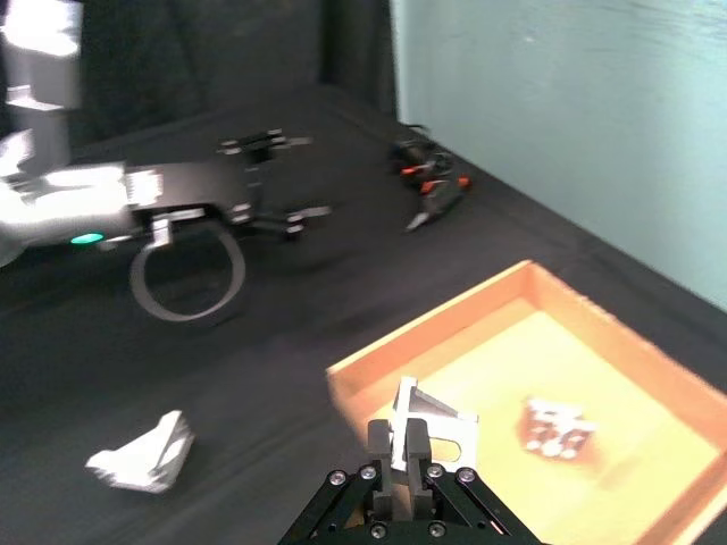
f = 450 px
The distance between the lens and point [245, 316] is four hundred five millimetres.
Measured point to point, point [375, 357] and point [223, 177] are one hundred eighty-four millimetres apart.
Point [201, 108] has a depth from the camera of eight hundred eighteen millimetres.
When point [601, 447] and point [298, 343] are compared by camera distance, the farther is point [298, 343].
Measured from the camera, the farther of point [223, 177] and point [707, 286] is point [707, 286].
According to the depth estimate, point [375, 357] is three hundred thirty-three millimetres from the camera.
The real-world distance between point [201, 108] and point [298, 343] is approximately six hundred seventeen millimetres.
